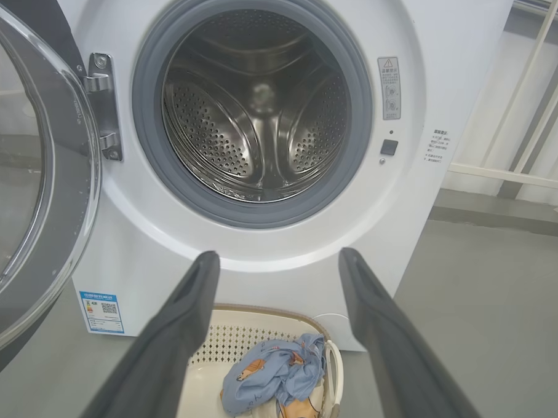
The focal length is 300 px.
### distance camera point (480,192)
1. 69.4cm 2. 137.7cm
2.

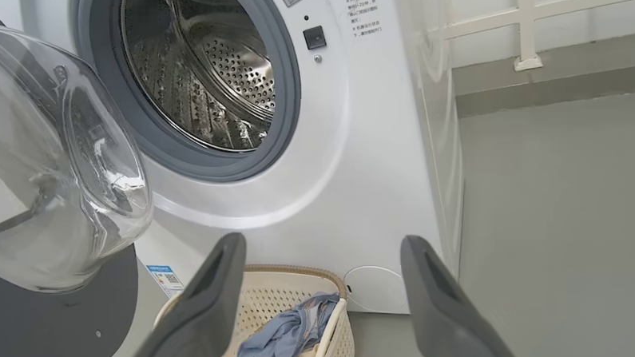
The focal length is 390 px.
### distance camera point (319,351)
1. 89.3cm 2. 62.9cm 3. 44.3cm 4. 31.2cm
3.

